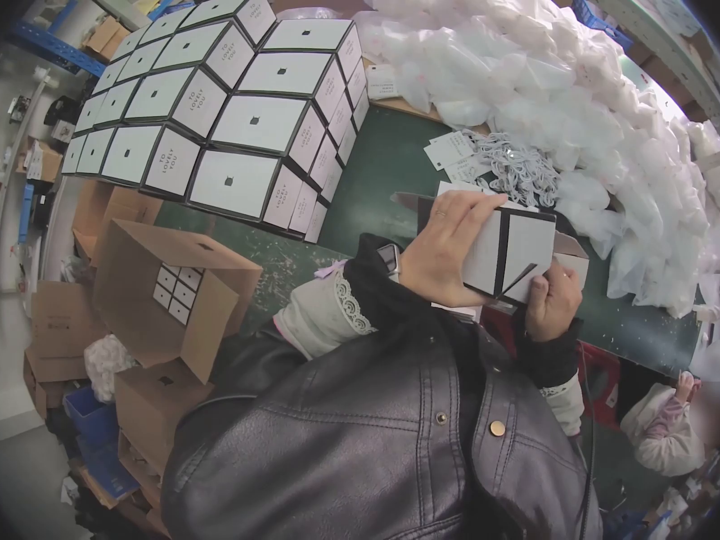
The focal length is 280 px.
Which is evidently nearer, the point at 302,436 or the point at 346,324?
the point at 302,436

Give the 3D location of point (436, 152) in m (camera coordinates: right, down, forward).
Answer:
(0.168, -0.258, 0.556)

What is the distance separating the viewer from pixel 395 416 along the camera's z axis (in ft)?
0.577

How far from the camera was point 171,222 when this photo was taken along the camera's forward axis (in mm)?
1428

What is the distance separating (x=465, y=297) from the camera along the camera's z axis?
26.0 cm

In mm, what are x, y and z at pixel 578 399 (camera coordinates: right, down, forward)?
(284, 166, 247)

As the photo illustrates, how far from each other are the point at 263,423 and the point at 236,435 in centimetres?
2.0

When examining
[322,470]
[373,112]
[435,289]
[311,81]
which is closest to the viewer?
[322,470]

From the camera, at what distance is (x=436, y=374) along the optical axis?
21.5 cm

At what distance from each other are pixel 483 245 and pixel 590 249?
22.32 inches

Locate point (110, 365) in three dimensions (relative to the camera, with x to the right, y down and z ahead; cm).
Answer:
(-162.4, 61.4, 117.2)

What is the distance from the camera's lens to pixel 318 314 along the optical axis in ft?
0.963

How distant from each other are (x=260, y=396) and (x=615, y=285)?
794 millimetres

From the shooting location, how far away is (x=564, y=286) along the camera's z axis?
0.754ft

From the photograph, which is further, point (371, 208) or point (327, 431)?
point (371, 208)

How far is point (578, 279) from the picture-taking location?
259mm

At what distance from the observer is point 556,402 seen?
0.243m

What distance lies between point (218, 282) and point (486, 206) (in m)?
0.861

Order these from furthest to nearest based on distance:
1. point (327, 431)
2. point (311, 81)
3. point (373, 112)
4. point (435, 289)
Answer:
point (373, 112) > point (311, 81) > point (435, 289) > point (327, 431)

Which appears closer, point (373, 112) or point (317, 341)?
point (317, 341)

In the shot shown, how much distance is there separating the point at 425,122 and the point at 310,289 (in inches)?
18.94

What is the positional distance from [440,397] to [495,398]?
0.182ft

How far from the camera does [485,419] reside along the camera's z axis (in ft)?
0.598
